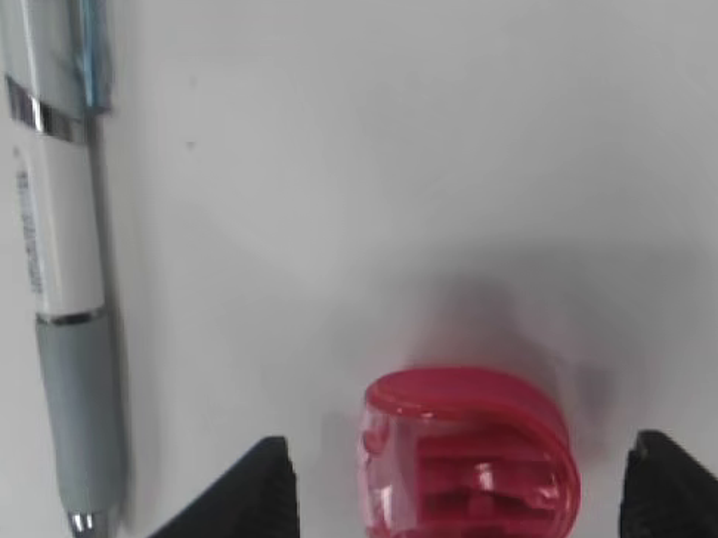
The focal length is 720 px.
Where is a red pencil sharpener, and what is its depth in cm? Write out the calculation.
Location: (469, 478)
Edge pixels: (359, 473), (576, 473)
Apparent span = 576 − 359 = 217 px
Real span ≈ 3.9 cm
Depth = focal length × real span ÷ apparent span = 720 × 3.9 ÷ 217 = 12.9 cm
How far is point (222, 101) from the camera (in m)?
0.130
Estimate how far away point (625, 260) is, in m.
0.135
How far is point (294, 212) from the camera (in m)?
0.135
